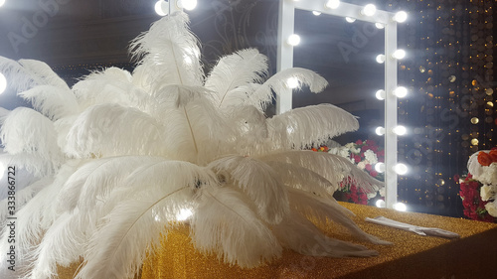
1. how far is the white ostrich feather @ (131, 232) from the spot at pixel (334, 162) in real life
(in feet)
2.4
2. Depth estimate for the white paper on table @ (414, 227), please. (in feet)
7.8
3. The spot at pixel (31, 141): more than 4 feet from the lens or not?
Yes.
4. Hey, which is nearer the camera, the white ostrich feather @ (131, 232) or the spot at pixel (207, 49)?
white ostrich feather @ (131, 232)
